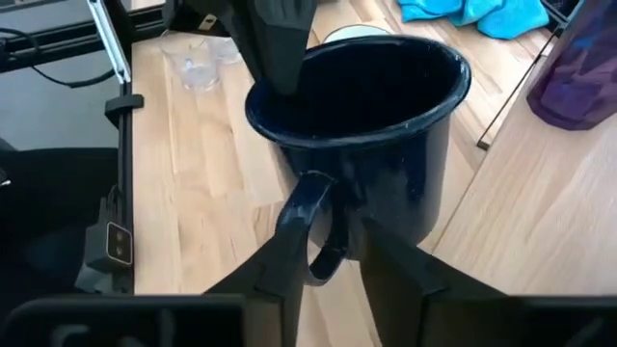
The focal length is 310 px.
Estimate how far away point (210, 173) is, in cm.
43.2
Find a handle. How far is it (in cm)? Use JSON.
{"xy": [315, 196], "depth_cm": 11.7}
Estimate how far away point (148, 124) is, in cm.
48.4
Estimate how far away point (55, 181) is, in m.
0.75
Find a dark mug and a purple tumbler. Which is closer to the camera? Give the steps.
Dark mug: at (369, 112), depth ≈ 19.7 cm
Purple tumbler: at (573, 94), depth ≈ 24.0 cm
Depths: 19.7 < 24.0
Closer to the camera: dark mug
